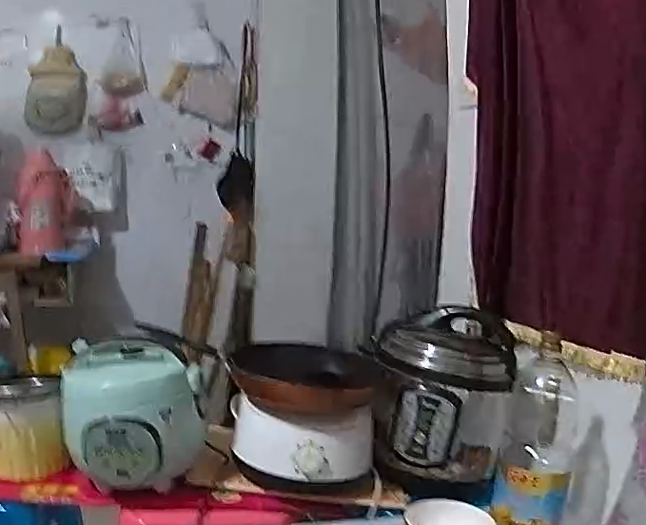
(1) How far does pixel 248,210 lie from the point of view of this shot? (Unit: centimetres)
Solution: 230.1
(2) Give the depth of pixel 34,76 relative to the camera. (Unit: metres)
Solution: 2.073
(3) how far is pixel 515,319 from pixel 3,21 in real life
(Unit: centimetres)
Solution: 220.1
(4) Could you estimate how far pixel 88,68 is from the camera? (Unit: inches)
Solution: 84.9
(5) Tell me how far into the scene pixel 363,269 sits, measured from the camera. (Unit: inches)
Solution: 91.4
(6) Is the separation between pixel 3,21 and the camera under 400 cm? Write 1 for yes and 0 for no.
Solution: 1
